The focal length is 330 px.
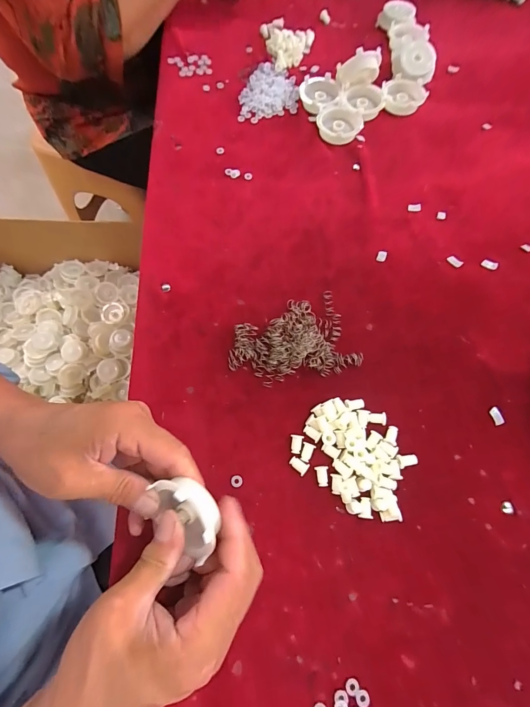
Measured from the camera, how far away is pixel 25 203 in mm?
1519

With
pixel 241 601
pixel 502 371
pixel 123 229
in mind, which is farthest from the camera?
pixel 123 229

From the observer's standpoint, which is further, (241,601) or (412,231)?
(412,231)

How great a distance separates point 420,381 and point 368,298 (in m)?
0.099

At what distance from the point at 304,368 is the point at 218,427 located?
9.7 centimetres

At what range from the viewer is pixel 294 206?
0.399m

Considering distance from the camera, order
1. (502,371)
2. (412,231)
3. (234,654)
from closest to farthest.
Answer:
1. (234,654)
2. (502,371)
3. (412,231)

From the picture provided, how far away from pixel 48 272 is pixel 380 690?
105.9 centimetres

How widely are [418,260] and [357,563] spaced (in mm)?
308

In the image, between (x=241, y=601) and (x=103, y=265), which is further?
(x=103, y=265)

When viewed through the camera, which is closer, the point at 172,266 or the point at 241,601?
the point at 241,601

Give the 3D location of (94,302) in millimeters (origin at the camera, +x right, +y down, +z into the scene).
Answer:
(-444, -134, 859)

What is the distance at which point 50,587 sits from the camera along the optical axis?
0.990 feet

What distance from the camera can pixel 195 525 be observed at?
244mm

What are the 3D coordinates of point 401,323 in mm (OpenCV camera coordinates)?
(141, -30, 341)

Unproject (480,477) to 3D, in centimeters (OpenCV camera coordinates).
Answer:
(18.7, 10.8, 28.7)

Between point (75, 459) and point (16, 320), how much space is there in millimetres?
829

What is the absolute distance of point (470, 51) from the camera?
51.5 cm

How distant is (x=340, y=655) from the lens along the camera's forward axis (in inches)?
9.46

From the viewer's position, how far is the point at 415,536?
268mm

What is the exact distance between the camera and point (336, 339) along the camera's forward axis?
12.85 inches

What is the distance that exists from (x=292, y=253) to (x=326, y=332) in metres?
0.103

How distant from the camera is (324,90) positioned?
1.474 ft
